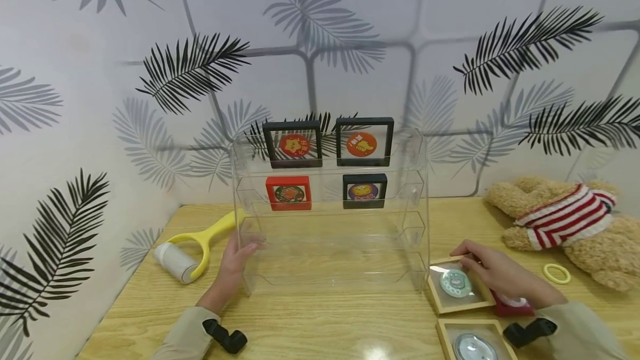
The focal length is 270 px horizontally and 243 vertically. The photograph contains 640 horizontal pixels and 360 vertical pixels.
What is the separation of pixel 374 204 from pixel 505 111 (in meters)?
0.364

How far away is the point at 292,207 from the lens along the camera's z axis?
47.9 centimetres

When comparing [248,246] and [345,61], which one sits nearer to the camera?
[248,246]

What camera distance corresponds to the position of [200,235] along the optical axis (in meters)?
0.552

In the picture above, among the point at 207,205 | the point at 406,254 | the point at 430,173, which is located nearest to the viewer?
the point at 406,254

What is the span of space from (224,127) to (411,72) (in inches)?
15.62

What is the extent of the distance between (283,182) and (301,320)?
253 millimetres

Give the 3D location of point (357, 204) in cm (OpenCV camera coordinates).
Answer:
(6.4, 4.7, 46.9)

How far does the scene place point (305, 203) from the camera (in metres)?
0.478

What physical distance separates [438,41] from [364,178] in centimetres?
30.5

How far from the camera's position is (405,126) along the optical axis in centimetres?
57.9

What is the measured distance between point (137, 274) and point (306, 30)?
601 millimetres

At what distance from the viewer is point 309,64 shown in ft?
1.650

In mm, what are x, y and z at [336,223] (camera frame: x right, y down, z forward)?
(39, 110, 628)

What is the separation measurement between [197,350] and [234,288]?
0.099 m

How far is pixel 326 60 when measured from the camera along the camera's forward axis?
1.620ft

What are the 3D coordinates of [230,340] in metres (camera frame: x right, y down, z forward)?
(-0.131, 0.258, 0.397)

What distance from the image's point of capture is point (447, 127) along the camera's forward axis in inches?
22.77

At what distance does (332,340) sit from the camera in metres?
0.417

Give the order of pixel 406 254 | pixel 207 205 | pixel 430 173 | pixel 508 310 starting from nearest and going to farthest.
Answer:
pixel 508 310 → pixel 406 254 → pixel 430 173 → pixel 207 205

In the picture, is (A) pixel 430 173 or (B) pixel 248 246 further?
(A) pixel 430 173

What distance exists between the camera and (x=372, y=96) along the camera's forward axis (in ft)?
1.763
